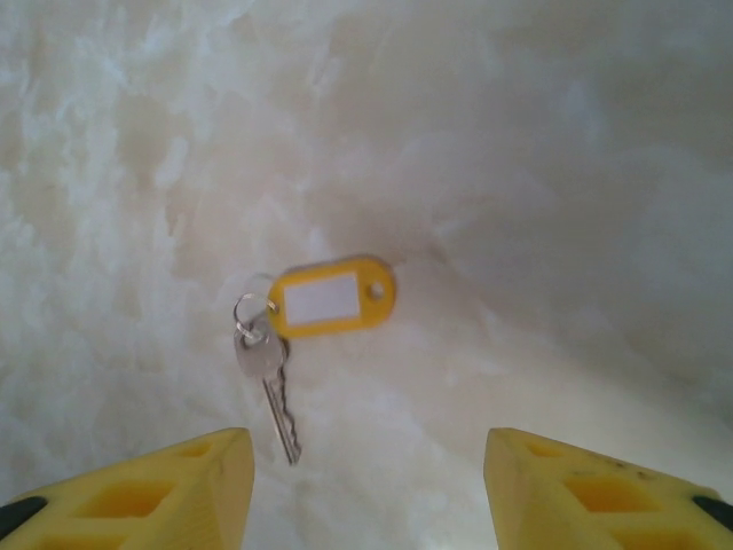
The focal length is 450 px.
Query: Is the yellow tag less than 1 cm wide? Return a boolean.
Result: false
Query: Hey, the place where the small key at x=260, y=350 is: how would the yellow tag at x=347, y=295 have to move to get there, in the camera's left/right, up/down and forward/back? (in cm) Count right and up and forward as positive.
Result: -3.3, -2.1, 2.0
